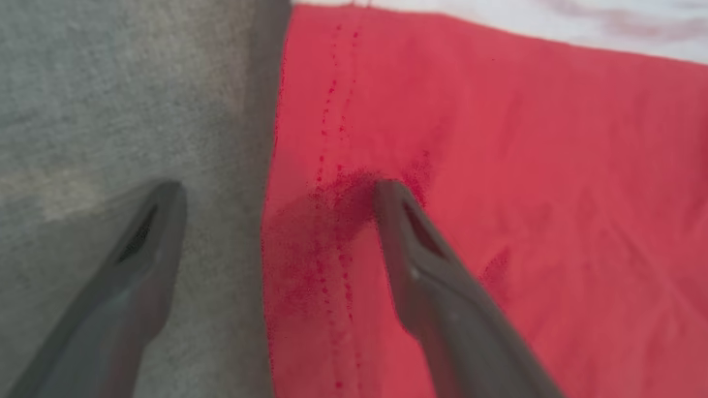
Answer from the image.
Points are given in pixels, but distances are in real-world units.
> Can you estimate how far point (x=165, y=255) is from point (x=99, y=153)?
27 millimetres
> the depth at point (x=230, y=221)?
113 millimetres
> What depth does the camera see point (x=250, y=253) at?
119 millimetres
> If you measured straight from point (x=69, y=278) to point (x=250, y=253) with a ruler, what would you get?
41 millimetres
